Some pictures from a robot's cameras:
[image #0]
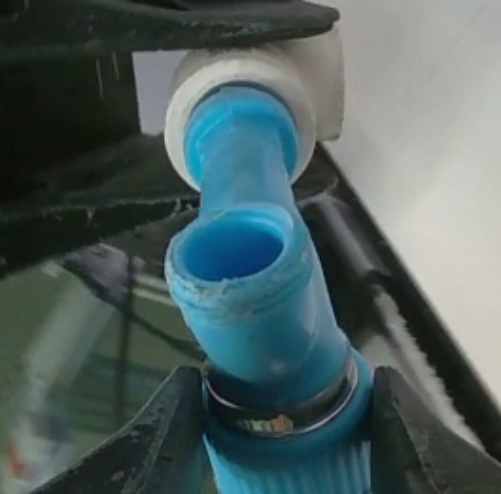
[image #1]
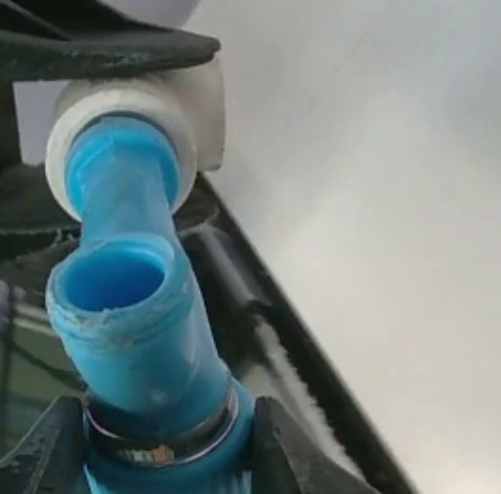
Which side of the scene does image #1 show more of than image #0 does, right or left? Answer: right
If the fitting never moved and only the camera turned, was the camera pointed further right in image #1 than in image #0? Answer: yes
